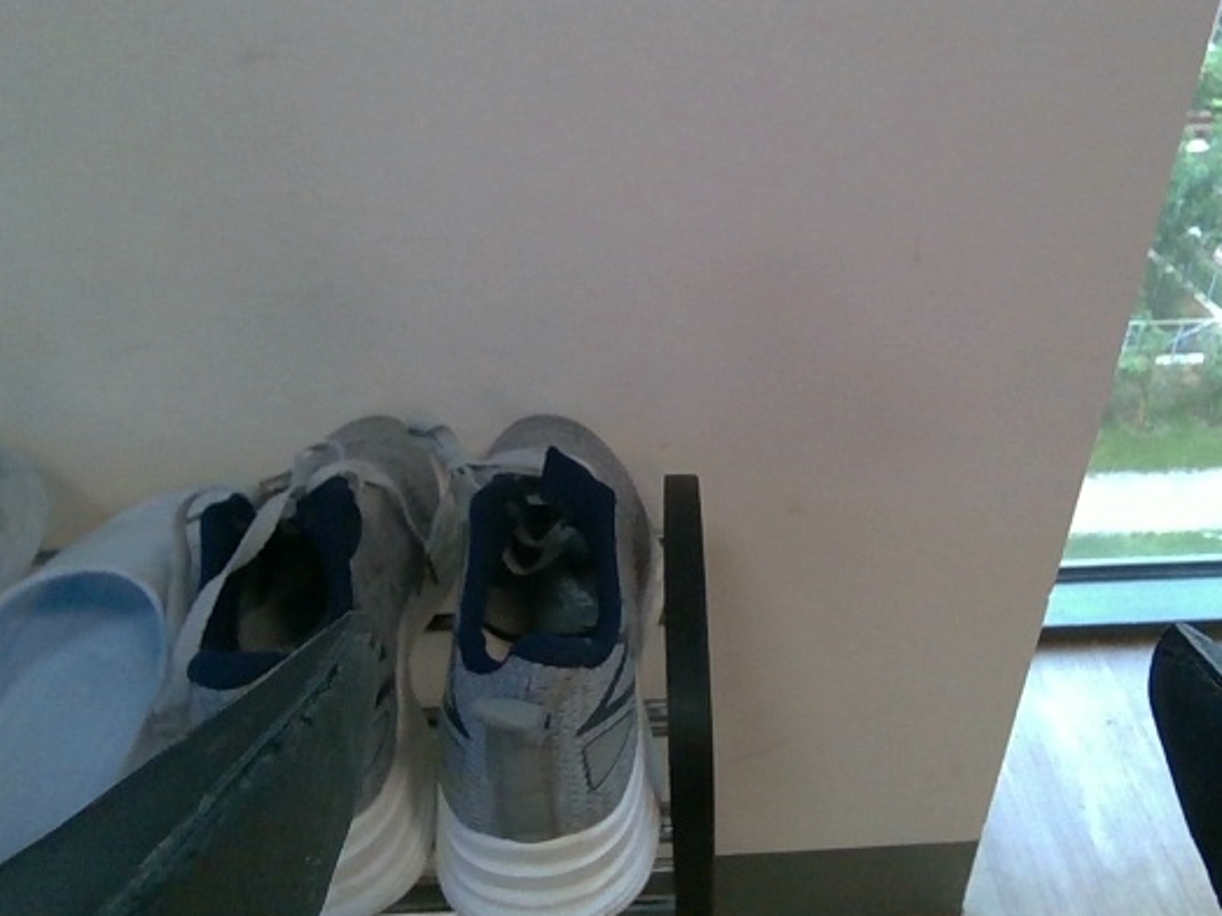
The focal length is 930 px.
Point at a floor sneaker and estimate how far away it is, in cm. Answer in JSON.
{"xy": [545, 842], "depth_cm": 34.2}
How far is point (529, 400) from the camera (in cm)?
51.0
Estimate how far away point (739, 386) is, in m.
0.515
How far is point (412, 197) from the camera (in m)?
0.449
